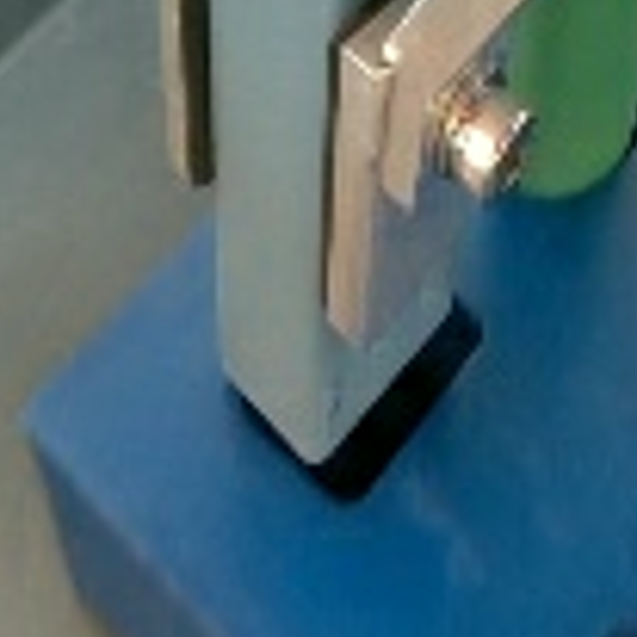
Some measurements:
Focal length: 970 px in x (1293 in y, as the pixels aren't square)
The spot at pixel [355, 312] has a depth from the camera of 5.4 inches.
The picture puts the spot at pixel [504, 516] at a depth of 6.6 inches.
Of the spot at pixel [64, 27] and the spot at pixel [306, 71], the one farther from the camera is the spot at pixel [64, 27].
Of the spot at pixel [9, 157] and the spot at pixel [324, 615], the shallower in depth is the spot at pixel [324, 615].
The spot at pixel [466, 454] appears at a camera distance of 6.8 inches.
Between the spot at pixel [64, 27] and the spot at pixel [9, 157], the distance is 1.9 inches.
The spot at pixel [466, 454] and the spot at pixel [504, 516] are 0.4 inches apart.
